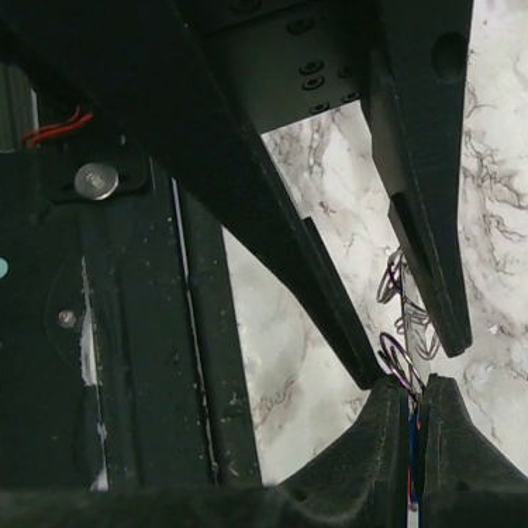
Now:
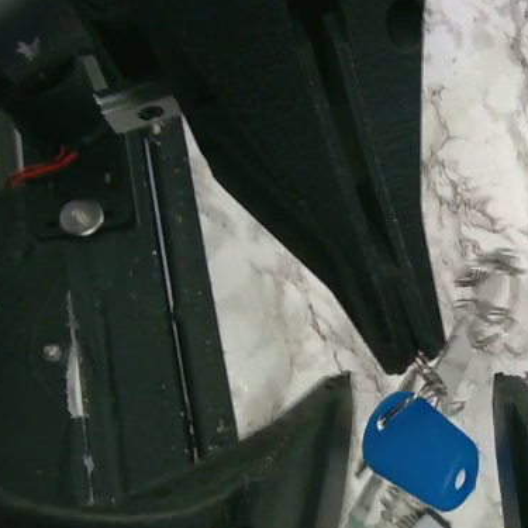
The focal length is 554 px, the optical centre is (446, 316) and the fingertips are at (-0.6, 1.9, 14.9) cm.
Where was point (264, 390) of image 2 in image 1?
[277, 365]
